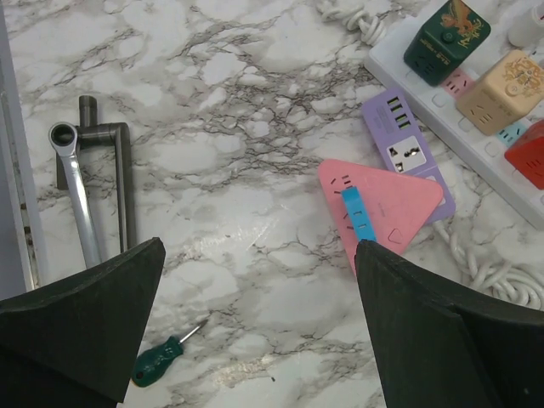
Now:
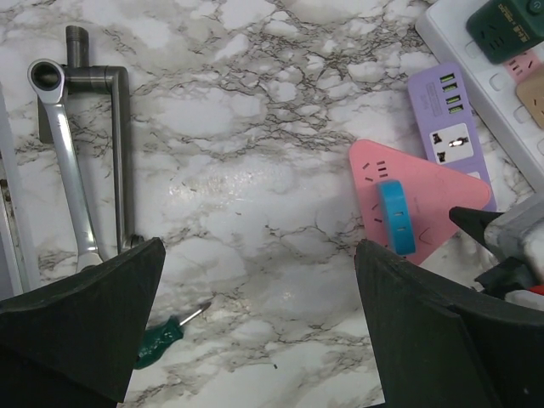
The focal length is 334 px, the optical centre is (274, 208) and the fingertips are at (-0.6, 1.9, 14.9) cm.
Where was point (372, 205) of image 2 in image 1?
[343, 214]
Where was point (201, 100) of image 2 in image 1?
[189, 143]
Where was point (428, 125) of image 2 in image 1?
[384, 141]
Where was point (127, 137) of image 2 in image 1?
[128, 179]
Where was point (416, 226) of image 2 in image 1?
[384, 228]
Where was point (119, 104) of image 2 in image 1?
[121, 152]
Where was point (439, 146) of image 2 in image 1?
[396, 158]
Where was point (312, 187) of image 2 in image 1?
[291, 206]
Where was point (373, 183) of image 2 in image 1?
[340, 194]
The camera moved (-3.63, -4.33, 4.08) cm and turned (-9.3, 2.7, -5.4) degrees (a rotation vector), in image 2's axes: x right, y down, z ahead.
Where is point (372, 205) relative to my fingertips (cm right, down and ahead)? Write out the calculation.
In image 1: (343, 214)
Lens distortion: small
Corrected for the turn = (343, 214) rotated by (9.3, -2.7, 5.4) degrees = (329, 165)
Parallax in x = 329 - 372 = -43 px
Pixels from centre = 329 - 274 = 55 px
Depth = (focal length · move right - pixels from centre · move ahead) / parallax = (334 · (-3.63) - 55 · 4.08) / (-43) = (-1212.42 - 224.4) / (-43) = -1436.82 / (-43) = 33.4 cm
Right of the camera = (x - centre x) · depth / focal length = (372 - 274) · 33.4 / 334 = 9.8 cm
Down from the camera = (y - centre y) · depth / focal length = (205 - 208) · 33.4 / 334 = -0.3 cm
Offset = (right, down, depth) - fingertips = (9.8, -0.3, 33.4) - (-0.6, 1.9, 14.9) = (10.4, -2.2, 18.5) cm
Between the fingers? no
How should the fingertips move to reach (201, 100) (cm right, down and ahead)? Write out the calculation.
In image 1: (189, 143)
Lens distortion: small
Corrected for the turn = (189, 143) rotated by (9.3, -2.7, 5.4) degrees = (177, 74)
Parallax in y = 74 - 100 = -26 px
Pixels from centre = 74 - 208 = -134 px
Depth = (focal length · move down - pixels from centre · move ahead) / parallax = (334 · (-4.33) - (-134) · 4.08) / (-26) = (-1446.22 - (-546.72)) / (-26) = -899.5 / (-26) = 34.6 cm
Right of the camera = (x - centre x) · depth / focal length = (201 - 274) · 34.6 / 334 = -7.6 cm
Down from the camera = (y - centre y) · depth / focal length = (100 - 208) · 34.6 / 334 = -11.2 cm
Offset = (right, down, depth) - fingertips = (-7.6, -11.2, 34.6) - (-0.6, 1.9, 14.9) = (-7.0, -13.1, 19.7) cm
Between the fingers? no
